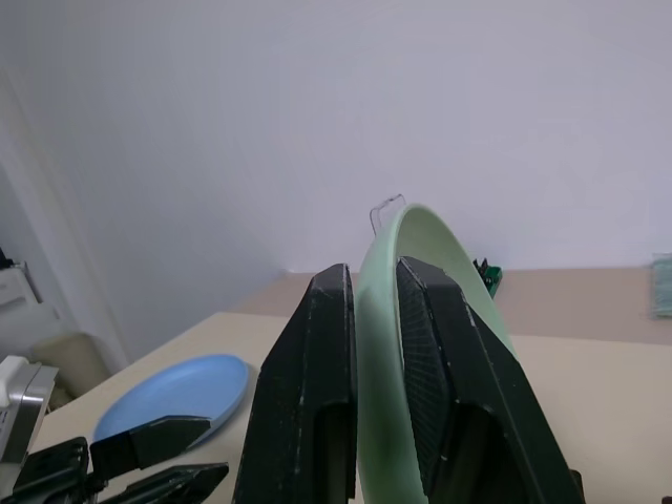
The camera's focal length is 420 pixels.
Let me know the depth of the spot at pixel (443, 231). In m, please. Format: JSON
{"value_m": 0.174}
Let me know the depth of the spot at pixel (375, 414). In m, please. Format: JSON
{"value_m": 0.080}
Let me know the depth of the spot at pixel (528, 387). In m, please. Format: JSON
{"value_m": 0.062}
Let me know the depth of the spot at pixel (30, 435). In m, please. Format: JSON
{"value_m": 0.206}
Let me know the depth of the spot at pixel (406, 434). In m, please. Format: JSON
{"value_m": 0.075}
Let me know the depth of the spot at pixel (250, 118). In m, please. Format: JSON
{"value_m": 0.835}
